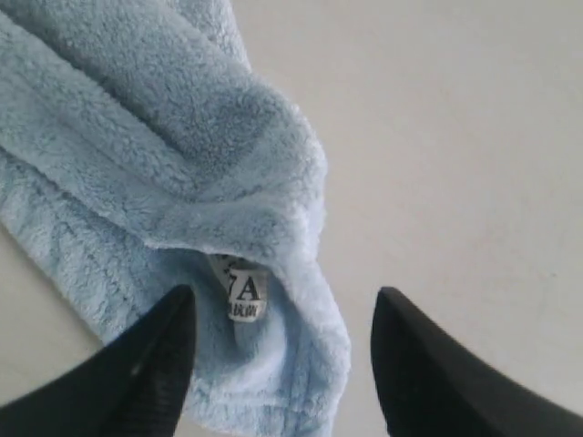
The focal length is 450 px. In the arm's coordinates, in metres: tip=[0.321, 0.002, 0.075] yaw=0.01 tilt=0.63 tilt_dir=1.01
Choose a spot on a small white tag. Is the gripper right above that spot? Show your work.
Small white tag: at (244, 295)
Where the gripper would land: (230, 306)
Error right in the image ≈ 0.004 m
Error up in the image ≈ 0.005 m
Image right, in the arm's axes = (cos(yaw), sin(yaw)) = (cos(0.01), sin(0.01)) = (1.000, 0.010)
Image up, in the arm's axes = (-sin(yaw), cos(yaw)) = (-0.010, 1.000)
Move = error right · image right + error up · image up = 0.004 · (1.000, 0.010) + 0.005 · (-0.010, 1.000) = (0.004, 0.005) m
Goal = tip + move = (0.321, 0.002) + (0.004, 0.005) = (0.325, 0.007) m
Distance to move = √(0.004² + 0.005²) = 0.006 m
Lined up (within 0.02 m)? 0.006 < 0.02, so yes
